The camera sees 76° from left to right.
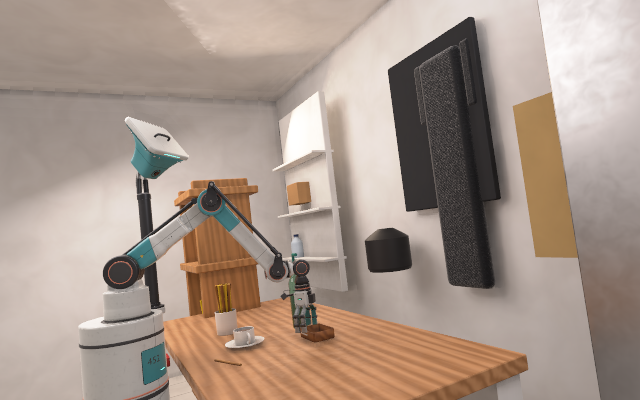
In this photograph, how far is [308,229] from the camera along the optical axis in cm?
359.5

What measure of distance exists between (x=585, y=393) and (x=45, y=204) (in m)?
3.97

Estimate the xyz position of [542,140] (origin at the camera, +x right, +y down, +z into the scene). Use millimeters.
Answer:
(1023, -273, 1880)

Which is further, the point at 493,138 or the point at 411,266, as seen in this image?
the point at 411,266

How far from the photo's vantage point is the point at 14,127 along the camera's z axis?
3.45 meters

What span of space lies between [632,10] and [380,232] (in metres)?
1.65

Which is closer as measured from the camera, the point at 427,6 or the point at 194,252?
the point at 427,6

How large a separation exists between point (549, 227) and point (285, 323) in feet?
4.42

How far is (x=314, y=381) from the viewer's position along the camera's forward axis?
4.119 feet

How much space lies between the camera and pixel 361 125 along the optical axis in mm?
3149

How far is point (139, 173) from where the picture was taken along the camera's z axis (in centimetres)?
175.1

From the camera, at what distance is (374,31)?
2922 millimetres

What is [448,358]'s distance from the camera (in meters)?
1.32

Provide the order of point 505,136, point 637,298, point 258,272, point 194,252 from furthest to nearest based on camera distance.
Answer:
point 258,272 → point 194,252 → point 505,136 → point 637,298

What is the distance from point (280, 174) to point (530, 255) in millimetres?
2984

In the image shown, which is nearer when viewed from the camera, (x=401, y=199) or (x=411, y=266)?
(x=411, y=266)

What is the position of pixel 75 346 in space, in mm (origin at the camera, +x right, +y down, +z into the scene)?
(-2073, 1242, 3469)

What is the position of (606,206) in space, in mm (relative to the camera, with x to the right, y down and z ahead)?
(893, 20, 1275)

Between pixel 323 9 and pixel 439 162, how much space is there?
1.35m

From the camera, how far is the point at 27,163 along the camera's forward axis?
3459mm

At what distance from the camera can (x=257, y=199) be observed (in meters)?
4.37

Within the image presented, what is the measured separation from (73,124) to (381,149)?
9.026ft

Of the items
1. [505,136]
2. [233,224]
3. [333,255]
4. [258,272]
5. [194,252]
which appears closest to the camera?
[233,224]
